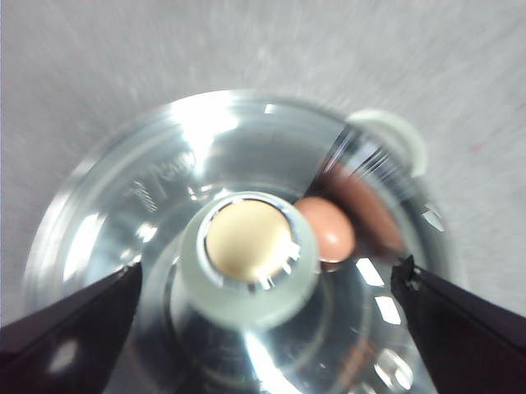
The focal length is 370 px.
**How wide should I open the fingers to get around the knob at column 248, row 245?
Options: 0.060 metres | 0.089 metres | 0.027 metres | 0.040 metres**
0.040 metres

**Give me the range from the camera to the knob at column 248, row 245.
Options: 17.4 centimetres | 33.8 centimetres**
17.4 centimetres

